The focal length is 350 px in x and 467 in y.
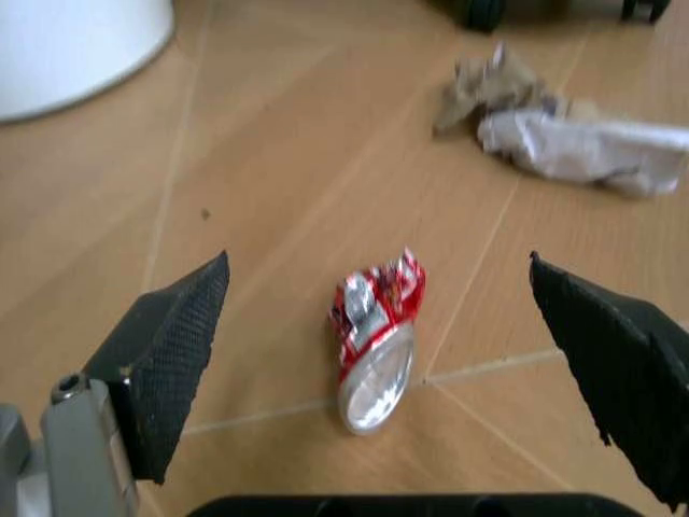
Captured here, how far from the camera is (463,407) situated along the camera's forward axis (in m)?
0.227

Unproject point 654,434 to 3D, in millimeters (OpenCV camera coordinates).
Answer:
(69, 28, 75)

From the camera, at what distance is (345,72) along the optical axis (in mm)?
442

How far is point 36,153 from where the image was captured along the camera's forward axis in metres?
0.377

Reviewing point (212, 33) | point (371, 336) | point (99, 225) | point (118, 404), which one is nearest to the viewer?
point (118, 404)

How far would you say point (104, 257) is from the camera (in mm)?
299

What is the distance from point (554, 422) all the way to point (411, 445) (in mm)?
94

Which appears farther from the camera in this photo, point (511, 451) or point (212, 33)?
point (212, 33)

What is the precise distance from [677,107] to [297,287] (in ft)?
1.491

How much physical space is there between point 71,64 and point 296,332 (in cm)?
39.4

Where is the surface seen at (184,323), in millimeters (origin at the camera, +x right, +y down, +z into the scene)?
(-39, 12, 88)

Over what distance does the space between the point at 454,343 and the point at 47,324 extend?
30.8cm

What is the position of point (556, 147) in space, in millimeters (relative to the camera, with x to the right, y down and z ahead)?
(193, -77, 308)

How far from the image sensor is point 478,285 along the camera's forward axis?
27.4cm

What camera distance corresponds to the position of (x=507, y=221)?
308 millimetres

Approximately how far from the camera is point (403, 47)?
1.541ft

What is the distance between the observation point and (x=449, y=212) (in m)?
0.315

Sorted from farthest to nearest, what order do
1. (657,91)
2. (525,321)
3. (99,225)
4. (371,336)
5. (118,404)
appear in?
(657,91), (99,225), (525,321), (371,336), (118,404)

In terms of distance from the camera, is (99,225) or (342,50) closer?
(99,225)

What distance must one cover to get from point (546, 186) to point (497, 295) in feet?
0.393

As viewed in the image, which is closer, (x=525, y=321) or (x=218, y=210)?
(x=525, y=321)

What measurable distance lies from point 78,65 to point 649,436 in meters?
0.555

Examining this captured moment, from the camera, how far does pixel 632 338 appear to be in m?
0.078
